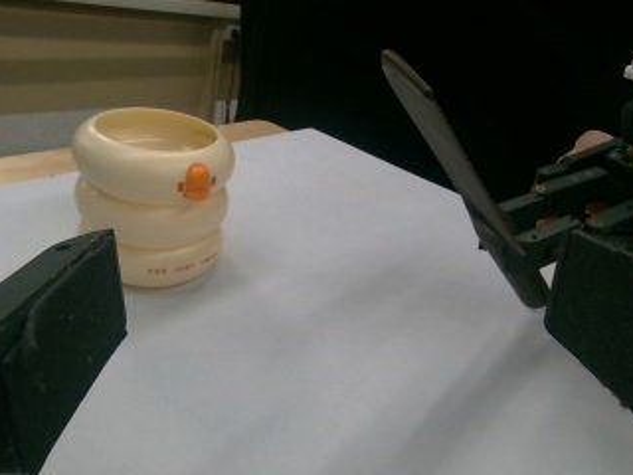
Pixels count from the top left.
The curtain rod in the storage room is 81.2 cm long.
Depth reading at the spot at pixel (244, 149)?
548 millimetres.

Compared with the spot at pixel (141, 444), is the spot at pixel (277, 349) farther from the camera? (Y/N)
Y.

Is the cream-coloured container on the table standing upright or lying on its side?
The cream-coloured container is standing upright.

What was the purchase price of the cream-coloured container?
The purchase price of the container cannot be determined from the photo.

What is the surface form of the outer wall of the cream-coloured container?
Stacked, rounded horizontal rings

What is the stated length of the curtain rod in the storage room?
The stated length of the curtain rod is 81.2 cm.

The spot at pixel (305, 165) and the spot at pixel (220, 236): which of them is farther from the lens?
The spot at pixel (305, 165).

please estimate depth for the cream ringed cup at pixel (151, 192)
248 millimetres.

